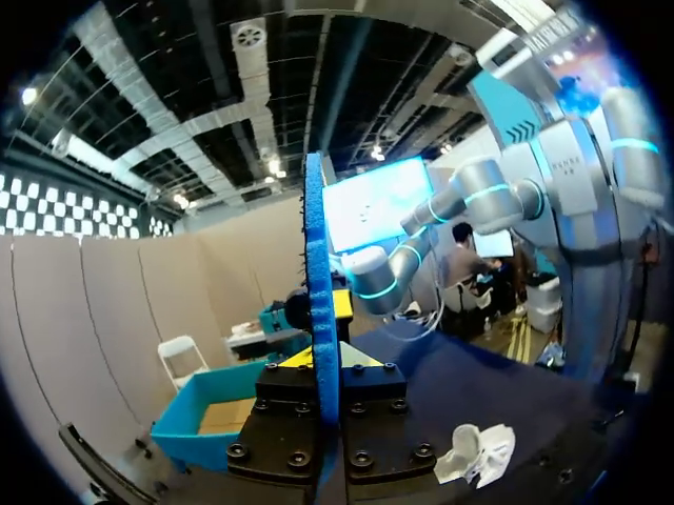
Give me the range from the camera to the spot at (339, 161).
It's roughly 268.8 inches from the lens.
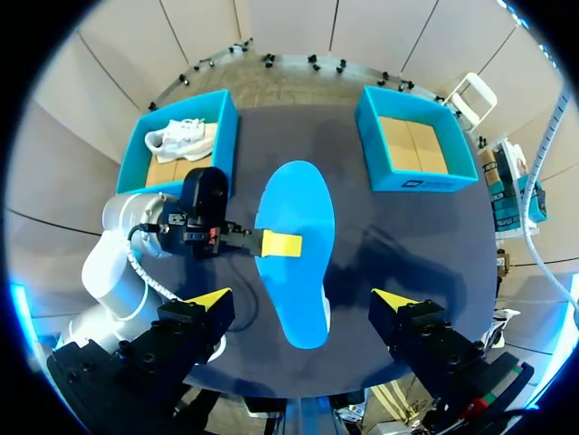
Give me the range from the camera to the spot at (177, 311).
It's roughly 2.4 inches from the lens.
